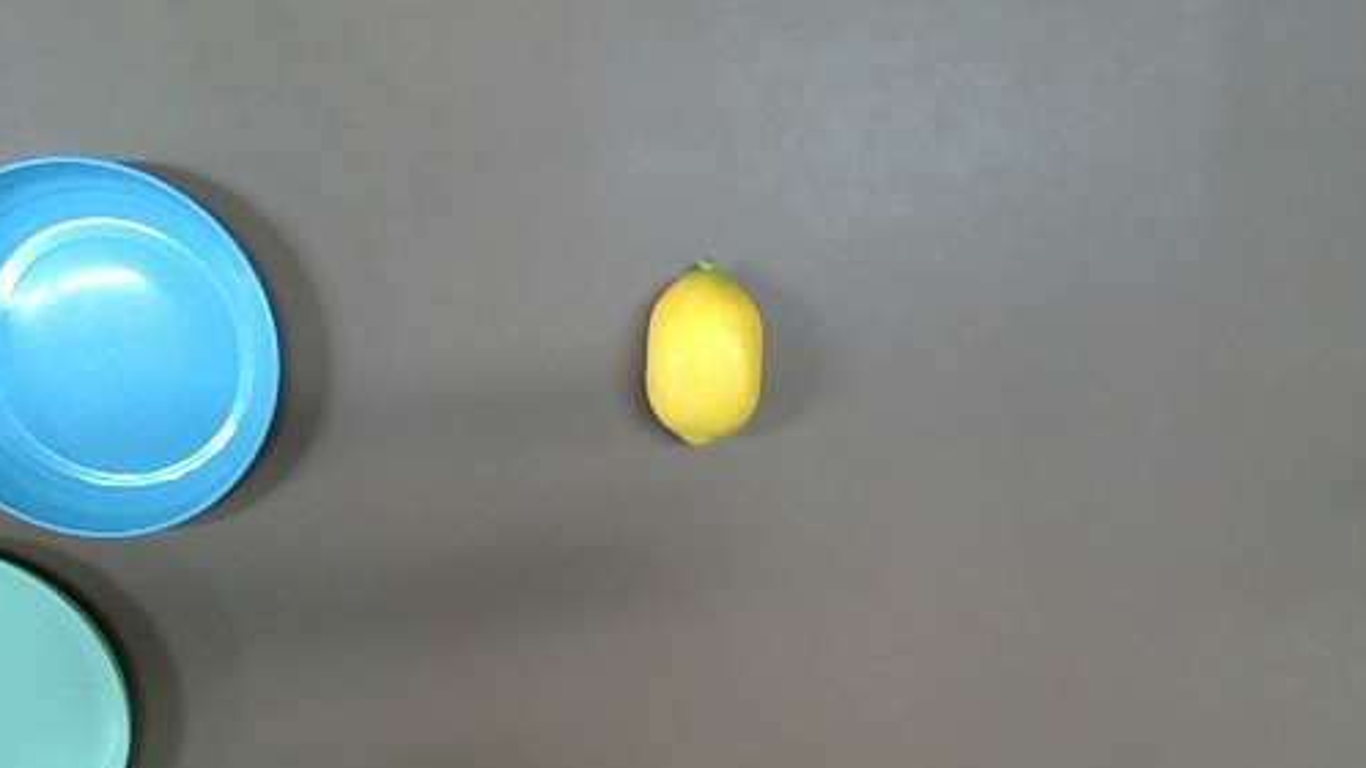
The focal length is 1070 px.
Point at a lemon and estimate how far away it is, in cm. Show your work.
Position in the image: (703, 333)
Edges: (703, 261), (703, 442)
Span in the image = 442 - 261 = 181 px
Physical span ~ 9.3 cm
Depth = focal length * physical span / span in the image = 1070 * 9.3 / 181 = 55.0 cm
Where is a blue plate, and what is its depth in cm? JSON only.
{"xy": [83, 325], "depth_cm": 56.8}
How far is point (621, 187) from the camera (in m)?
0.57
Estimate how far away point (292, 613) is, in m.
0.61
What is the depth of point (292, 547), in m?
0.60
